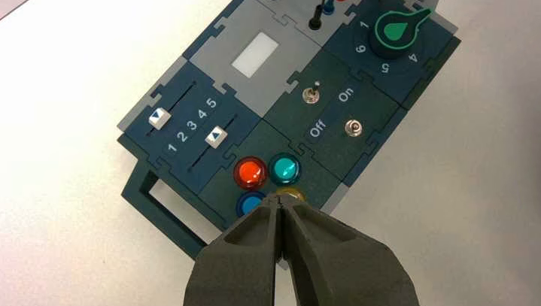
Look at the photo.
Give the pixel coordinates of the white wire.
No white wire in view
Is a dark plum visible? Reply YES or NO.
NO
